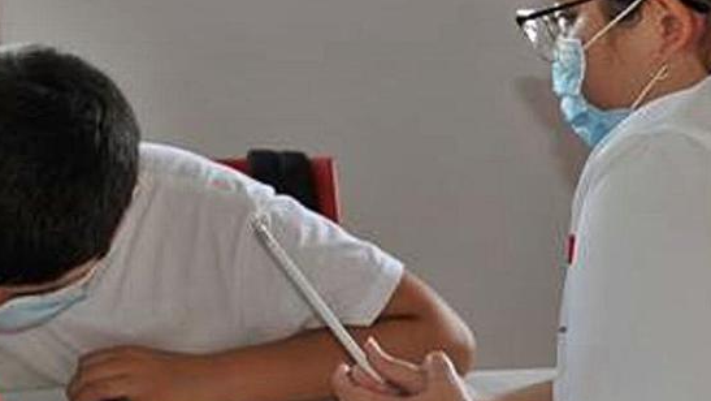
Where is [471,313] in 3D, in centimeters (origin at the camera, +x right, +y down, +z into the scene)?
(19, 18, 262)

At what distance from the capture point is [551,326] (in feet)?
8.68

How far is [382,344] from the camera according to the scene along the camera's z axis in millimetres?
1670

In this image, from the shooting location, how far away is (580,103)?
55.5 inches

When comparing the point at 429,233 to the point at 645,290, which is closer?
the point at 645,290

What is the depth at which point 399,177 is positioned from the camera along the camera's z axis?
257 cm

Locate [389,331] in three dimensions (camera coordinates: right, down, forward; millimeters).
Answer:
(35, 137, 1686)

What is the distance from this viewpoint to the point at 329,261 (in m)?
1.69

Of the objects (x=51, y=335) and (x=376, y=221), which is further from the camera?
(x=376, y=221)

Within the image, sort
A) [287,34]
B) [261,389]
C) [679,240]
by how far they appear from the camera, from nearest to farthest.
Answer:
[679,240]
[261,389]
[287,34]

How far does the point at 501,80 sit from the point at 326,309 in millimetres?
1034

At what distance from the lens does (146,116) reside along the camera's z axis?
8.33ft

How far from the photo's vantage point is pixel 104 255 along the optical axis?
1.57 metres

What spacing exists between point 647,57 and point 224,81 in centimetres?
132

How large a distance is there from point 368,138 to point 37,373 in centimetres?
93

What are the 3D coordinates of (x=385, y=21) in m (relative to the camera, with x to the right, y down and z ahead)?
(0.05, -0.28, 2.51)

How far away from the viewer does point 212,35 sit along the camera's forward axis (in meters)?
2.51

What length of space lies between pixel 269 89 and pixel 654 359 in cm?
155

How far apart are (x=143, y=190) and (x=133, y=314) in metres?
0.13

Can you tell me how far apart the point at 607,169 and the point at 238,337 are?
27.4 inches

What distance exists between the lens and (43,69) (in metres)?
1.53

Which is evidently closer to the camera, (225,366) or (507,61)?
(225,366)

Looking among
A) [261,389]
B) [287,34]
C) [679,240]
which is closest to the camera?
[679,240]
